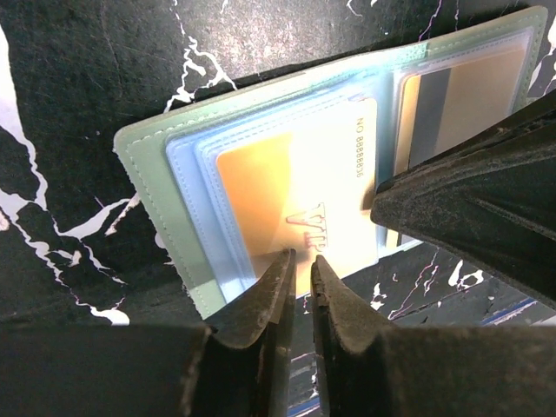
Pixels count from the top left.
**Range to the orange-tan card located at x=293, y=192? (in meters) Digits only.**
0.134

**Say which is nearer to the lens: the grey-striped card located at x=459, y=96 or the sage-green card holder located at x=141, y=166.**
sage-green card holder

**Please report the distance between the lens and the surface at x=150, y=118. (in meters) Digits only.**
0.108

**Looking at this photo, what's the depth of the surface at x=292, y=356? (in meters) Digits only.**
0.219

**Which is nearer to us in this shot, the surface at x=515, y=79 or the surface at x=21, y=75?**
surface at x=21, y=75

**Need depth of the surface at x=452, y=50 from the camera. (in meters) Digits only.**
0.129

